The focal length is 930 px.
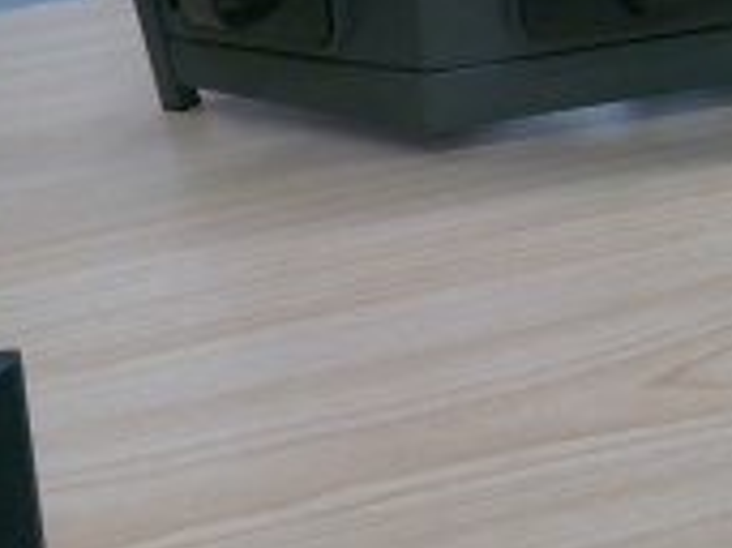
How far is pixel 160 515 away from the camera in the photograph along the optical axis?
19.5 cm

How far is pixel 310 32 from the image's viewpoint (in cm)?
32.7

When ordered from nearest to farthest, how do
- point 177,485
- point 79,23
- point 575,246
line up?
point 177,485
point 575,246
point 79,23

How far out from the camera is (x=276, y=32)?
33.8 cm

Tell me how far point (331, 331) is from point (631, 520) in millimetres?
97

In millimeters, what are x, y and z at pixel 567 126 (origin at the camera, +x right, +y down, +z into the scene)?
(73, -53, 340)

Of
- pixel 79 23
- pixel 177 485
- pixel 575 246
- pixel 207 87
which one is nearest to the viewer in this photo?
pixel 177 485

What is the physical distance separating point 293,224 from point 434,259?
54 millimetres

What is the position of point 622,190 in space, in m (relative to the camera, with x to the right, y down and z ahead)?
(0.080, -0.026, 0.293)

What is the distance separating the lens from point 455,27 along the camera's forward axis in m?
0.303

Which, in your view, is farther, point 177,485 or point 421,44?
point 421,44

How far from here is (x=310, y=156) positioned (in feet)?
1.135

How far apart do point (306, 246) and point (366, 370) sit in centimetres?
6.9

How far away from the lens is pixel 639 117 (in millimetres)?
340

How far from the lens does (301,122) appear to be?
375 mm

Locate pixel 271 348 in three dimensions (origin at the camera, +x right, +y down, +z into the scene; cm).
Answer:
(-2.5, 2.0, 24.3)

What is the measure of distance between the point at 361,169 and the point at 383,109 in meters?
0.022

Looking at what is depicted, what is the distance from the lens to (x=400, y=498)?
190 mm

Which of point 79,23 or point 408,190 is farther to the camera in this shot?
point 79,23

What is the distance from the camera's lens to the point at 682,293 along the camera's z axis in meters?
0.241

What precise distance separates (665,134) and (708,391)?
0.143 meters

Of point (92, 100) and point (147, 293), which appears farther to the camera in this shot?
point (92, 100)

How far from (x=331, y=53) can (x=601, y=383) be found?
167mm
